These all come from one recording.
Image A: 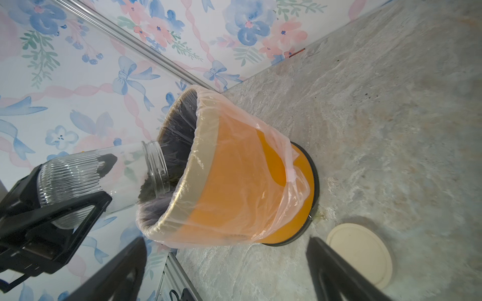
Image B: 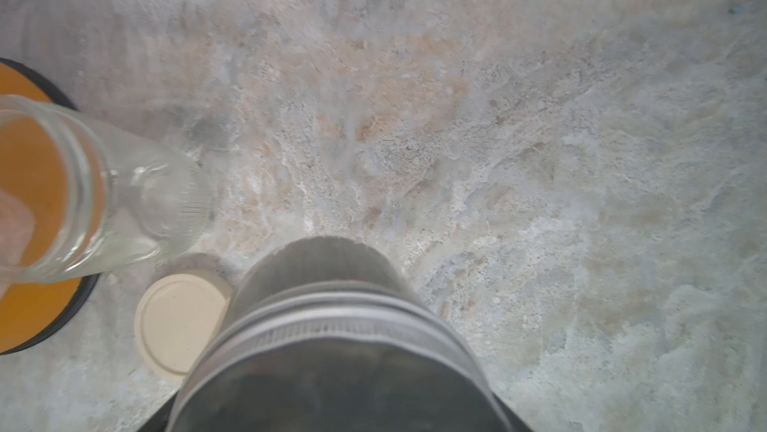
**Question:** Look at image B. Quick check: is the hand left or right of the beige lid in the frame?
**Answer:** right

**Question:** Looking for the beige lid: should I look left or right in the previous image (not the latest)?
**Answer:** right

